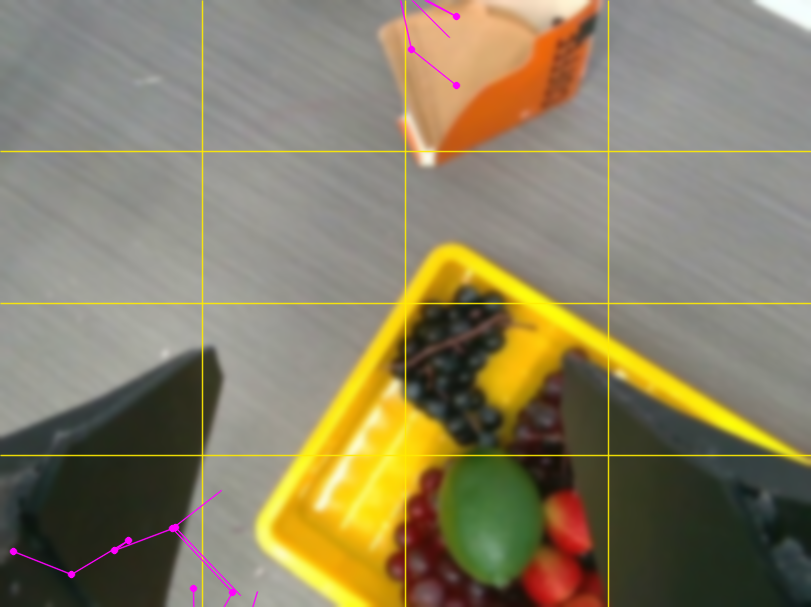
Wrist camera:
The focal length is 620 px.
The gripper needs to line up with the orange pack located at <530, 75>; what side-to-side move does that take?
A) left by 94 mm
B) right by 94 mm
B) right by 94 mm
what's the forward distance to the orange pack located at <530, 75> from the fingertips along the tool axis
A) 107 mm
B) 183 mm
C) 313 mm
C) 313 mm
